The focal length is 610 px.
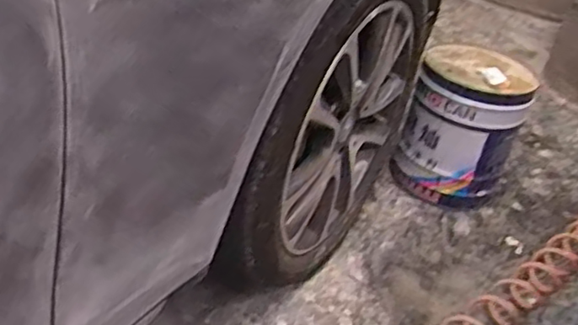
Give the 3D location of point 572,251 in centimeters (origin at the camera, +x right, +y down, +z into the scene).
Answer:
(59.6, 18.7, 127.6)

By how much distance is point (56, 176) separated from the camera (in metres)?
0.47

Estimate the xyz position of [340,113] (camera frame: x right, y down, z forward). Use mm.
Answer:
(89, -85, 1046)

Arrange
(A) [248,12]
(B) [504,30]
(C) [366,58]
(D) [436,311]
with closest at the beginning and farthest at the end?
1. (A) [248,12]
2. (C) [366,58]
3. (D) [436,311]
4. (B) [504,30]

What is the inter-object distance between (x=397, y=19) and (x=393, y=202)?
52.9 cm

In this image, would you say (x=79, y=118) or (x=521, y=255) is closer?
(x=79, y=118)

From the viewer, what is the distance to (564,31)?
200.8 centimetres

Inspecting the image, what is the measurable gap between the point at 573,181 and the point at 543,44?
36.04 inches

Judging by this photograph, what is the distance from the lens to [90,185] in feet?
1.67

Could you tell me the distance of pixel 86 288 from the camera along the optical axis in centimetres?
58.3

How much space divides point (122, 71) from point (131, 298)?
0.959 ft

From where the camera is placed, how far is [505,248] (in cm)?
132.8

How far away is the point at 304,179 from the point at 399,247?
1.377ft

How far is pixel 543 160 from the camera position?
161.8 centimetres

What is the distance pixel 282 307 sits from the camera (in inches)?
45.25

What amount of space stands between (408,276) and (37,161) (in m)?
0.96

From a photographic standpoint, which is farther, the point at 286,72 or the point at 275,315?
the point at 275,315

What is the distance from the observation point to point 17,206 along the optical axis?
17.44 inches

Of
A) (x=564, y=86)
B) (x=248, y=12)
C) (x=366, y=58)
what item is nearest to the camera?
(x=248, y=12)

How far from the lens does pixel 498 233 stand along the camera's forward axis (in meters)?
1.36

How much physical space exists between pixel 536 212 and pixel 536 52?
994 mm

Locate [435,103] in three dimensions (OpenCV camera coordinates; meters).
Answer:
(0.326, -0.132, 1.353)
